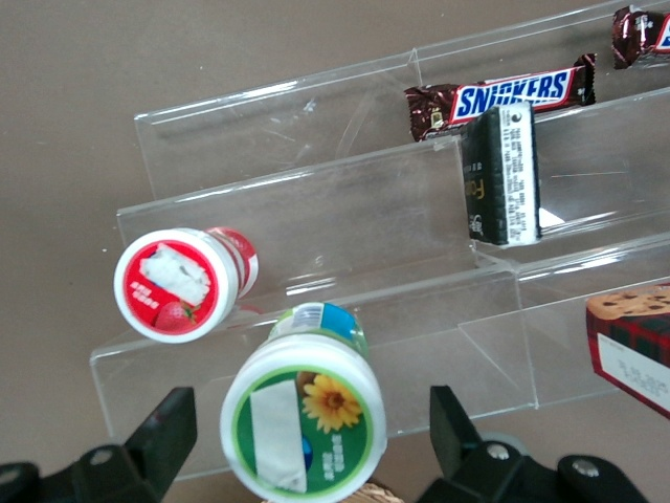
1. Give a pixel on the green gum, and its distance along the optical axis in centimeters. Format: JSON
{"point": [304, 419], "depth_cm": 12.8}
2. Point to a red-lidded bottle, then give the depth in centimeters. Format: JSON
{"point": [179, 283], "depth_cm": 18.8}
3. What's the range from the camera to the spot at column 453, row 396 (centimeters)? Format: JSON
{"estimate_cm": 12.6}
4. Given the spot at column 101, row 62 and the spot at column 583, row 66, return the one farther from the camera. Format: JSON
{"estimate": "spot at column 101, row 62"}
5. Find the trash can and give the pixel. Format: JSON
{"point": null}
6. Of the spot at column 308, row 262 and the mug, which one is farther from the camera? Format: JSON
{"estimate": null}
